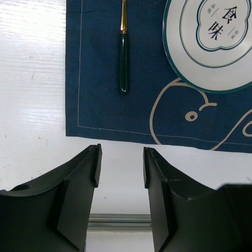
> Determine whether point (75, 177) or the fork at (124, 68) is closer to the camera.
point (75, 177)
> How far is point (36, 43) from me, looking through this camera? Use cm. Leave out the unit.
27.0
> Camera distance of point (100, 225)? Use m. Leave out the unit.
0.435
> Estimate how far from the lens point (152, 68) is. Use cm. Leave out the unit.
29.2
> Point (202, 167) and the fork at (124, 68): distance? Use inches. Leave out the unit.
9.2
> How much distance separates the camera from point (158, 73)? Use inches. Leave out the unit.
11.6
